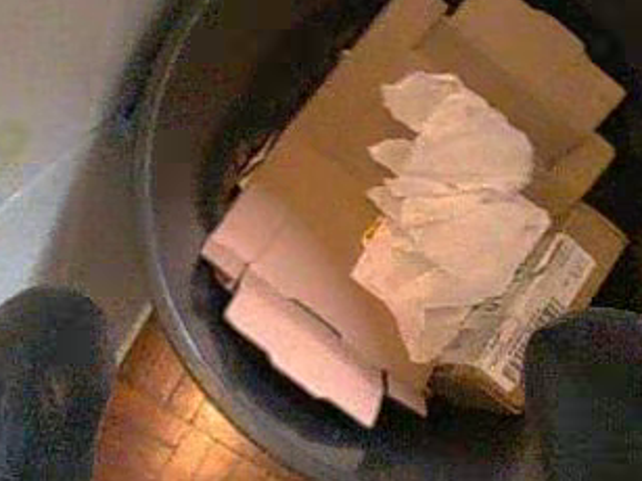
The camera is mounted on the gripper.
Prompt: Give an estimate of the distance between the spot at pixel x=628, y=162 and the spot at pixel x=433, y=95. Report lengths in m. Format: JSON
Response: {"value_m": 0.112}

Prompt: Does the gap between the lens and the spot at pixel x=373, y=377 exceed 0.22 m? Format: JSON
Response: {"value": true}

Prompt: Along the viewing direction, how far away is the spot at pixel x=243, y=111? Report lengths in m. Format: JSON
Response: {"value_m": 0.496}

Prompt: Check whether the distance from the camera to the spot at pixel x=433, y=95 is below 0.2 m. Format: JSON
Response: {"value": false}

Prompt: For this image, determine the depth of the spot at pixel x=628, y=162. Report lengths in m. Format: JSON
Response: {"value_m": 0.476}

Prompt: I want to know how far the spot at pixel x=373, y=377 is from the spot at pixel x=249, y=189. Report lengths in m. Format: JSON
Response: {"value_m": 0.132}

